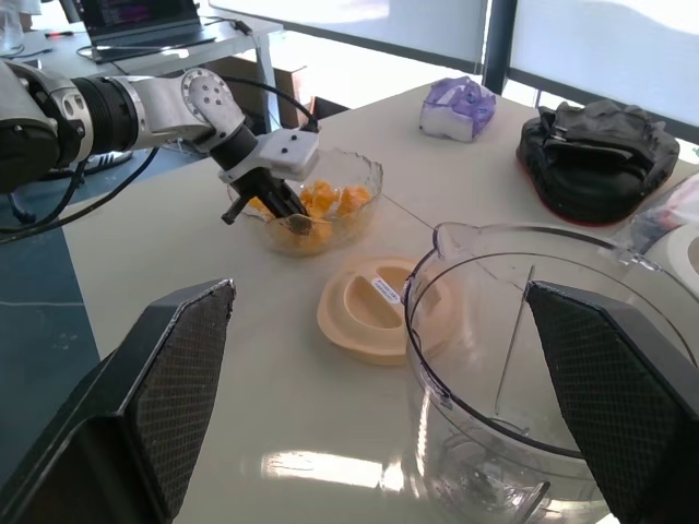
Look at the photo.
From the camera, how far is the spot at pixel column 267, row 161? Somewhere near 0.399 m.
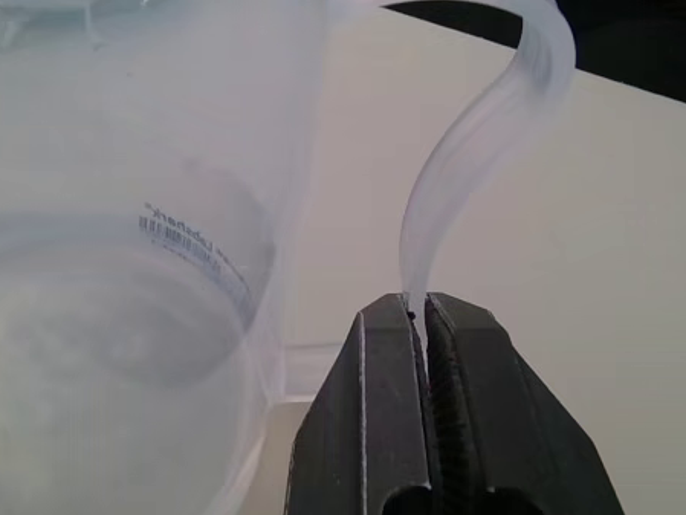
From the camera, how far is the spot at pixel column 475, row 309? Somewhere near 0.083 m.
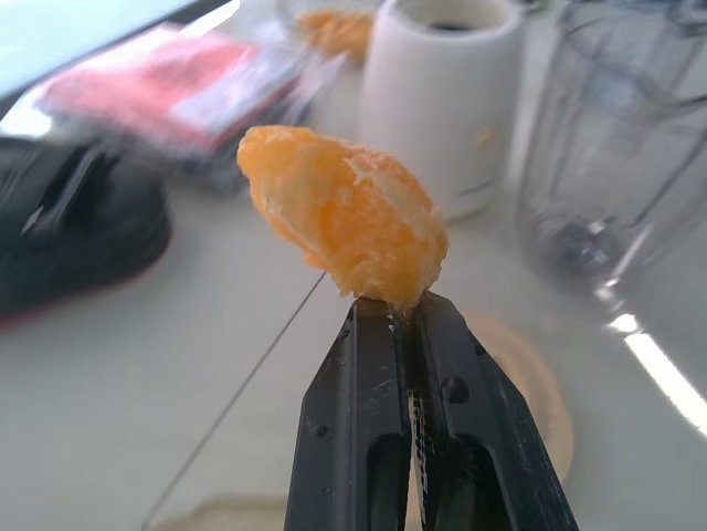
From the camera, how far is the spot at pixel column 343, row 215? Somewhere near 0.082 m.
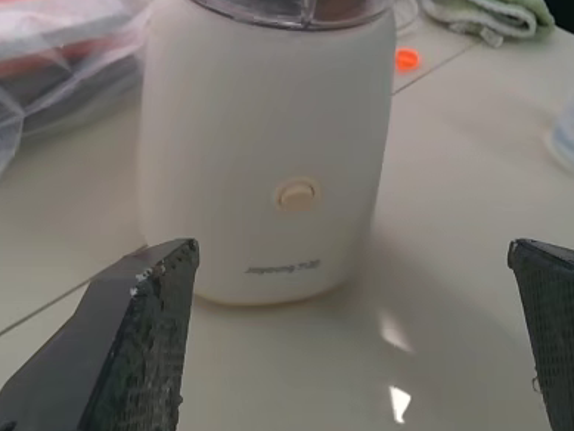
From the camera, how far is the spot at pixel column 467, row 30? Somewhere near 0.620 m.
